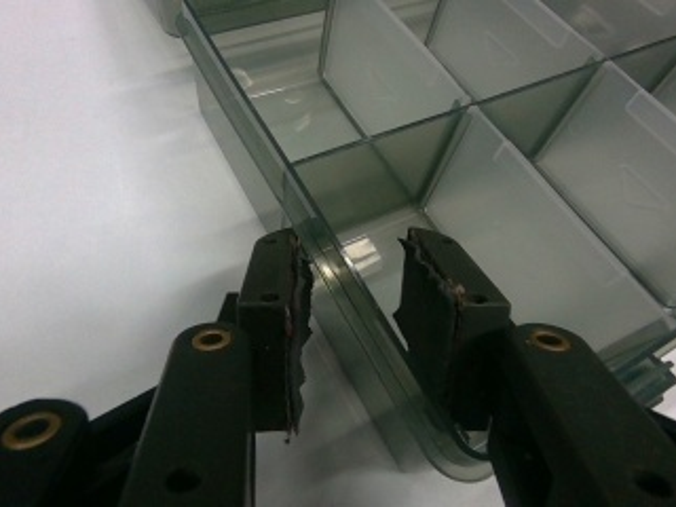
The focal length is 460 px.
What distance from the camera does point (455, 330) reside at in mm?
72

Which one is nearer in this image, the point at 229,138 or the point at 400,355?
the point at 400,355

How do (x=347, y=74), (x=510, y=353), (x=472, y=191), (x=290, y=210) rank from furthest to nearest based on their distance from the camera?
(x=347, y=74)
(x=472, y=191)
(x=290, y=210)
(x=510, y=353)

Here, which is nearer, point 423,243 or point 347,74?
point 423,243

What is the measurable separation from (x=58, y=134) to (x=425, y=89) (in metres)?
0.11

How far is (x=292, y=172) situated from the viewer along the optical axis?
87mm

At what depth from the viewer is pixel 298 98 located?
0.16 meters

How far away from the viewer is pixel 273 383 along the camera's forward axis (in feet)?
0.23

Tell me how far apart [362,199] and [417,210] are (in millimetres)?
25

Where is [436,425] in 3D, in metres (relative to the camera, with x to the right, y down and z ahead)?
(0.014, 0.024, 0.066)

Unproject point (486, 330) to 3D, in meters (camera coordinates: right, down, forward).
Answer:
(0.023, 0.012, 0.072)

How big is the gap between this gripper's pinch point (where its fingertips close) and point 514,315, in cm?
4.3

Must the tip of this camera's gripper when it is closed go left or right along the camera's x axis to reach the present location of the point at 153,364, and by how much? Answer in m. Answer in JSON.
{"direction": "left", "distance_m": 0.048}

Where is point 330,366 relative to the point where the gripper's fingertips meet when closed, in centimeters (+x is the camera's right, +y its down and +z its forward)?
(-0.5, 2.1, 0.2)

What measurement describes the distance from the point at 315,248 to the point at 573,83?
0.306 ft

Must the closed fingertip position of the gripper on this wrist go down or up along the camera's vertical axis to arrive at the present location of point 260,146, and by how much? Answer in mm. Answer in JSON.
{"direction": "up", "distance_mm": 30}

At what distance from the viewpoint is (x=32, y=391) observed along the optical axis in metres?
0.10

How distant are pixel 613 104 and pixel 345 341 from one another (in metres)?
0.10

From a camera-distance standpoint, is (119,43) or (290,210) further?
(119,43)

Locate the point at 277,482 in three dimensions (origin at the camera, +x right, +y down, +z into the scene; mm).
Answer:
(-13, 51, 101)

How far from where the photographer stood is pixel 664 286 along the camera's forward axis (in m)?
0.14

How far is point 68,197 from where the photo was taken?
5.04 inches

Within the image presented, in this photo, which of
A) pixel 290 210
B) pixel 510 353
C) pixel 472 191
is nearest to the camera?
pixel 510 353

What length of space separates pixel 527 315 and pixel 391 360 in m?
0.06

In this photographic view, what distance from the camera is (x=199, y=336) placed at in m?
0.06

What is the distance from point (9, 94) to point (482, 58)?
15.9 cm

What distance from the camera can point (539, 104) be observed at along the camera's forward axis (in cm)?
12.9
